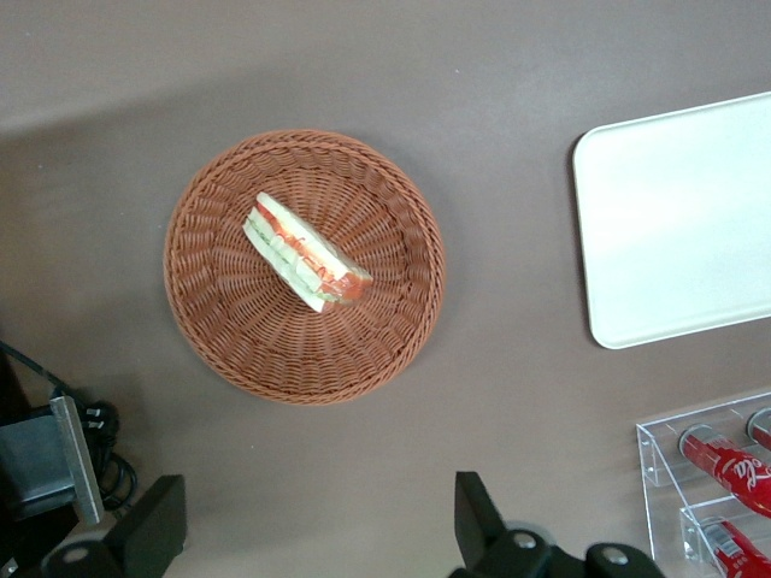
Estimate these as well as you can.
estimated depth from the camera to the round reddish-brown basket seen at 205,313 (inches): 20.3
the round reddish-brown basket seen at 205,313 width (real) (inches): 11.4
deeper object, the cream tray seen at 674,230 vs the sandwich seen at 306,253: cream tray
